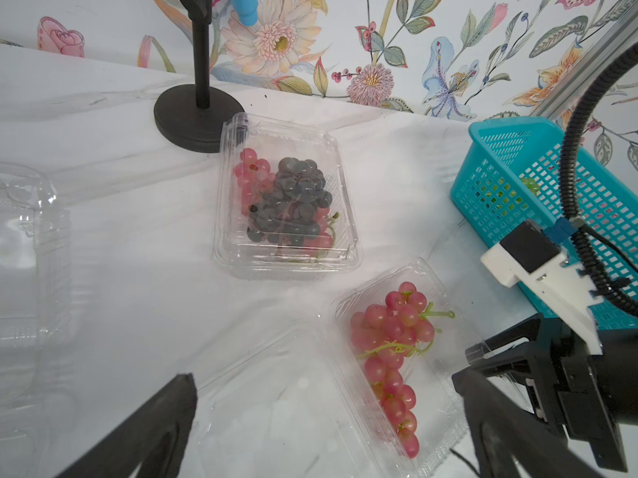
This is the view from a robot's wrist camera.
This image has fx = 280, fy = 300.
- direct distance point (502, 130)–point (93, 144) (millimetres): 536
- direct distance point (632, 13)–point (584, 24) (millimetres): 87
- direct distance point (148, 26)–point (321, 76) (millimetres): 249
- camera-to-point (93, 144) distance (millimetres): 305
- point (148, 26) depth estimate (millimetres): 363
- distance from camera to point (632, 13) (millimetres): 485
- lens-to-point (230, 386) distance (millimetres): 225
